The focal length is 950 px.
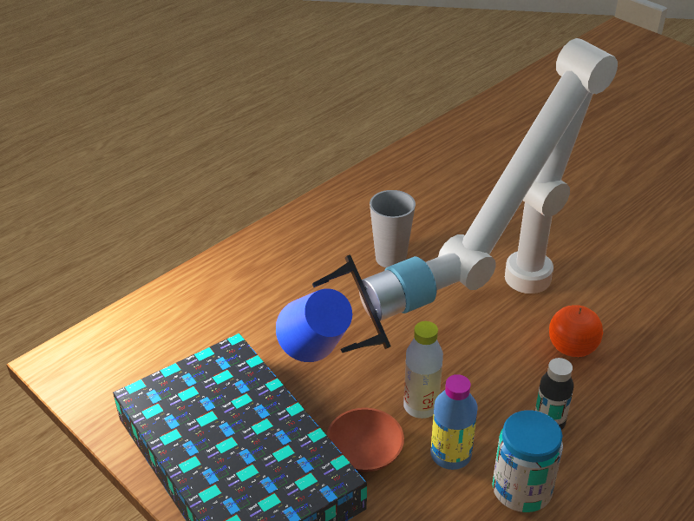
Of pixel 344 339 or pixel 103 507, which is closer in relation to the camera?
pixel 344 339

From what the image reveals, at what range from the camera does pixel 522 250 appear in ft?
4.713

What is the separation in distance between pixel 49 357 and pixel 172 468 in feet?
1.083

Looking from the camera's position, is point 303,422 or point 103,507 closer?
point 303,422

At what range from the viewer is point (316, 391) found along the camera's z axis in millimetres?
1320

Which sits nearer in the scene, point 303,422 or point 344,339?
point 303,422

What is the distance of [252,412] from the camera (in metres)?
1.219

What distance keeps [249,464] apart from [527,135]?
1.875 feet

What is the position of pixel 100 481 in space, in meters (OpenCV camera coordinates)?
(-0.538, 0.481, 2.066)

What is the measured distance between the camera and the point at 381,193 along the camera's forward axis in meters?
1.483

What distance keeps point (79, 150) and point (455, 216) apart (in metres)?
1.785

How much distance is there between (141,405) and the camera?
123.0 cm

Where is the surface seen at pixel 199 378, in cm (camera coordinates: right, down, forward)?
(-19.6, 15.7, 126.5)

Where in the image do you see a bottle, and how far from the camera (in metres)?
[454, 424], 1.159 metres

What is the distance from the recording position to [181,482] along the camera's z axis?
113.8cm

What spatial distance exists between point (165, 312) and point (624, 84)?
107.4 centimetres

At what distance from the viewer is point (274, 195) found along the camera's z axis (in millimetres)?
2847

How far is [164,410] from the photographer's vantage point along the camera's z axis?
4.013ft
